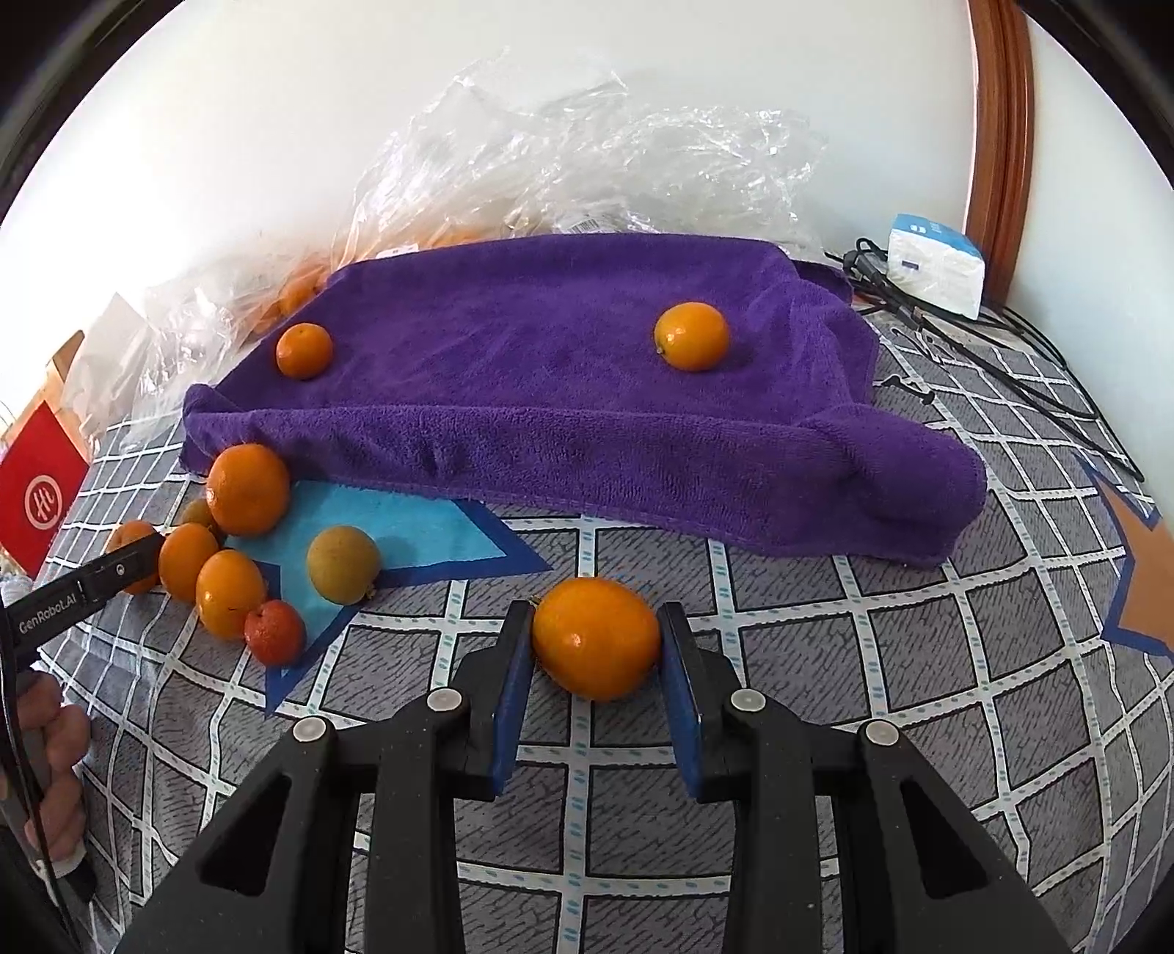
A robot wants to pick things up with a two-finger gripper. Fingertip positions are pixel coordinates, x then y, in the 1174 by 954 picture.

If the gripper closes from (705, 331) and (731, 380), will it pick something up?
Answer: Yes

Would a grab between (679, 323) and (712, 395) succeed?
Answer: Yes

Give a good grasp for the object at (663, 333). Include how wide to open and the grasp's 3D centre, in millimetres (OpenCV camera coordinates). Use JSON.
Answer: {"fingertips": [[643, 329], [757, 379]], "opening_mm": 67, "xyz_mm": [48, -71, 204]}

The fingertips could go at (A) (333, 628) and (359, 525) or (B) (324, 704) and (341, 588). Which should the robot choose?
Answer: A

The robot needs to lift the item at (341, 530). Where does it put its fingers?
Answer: [[323, 653], [371, 505]]

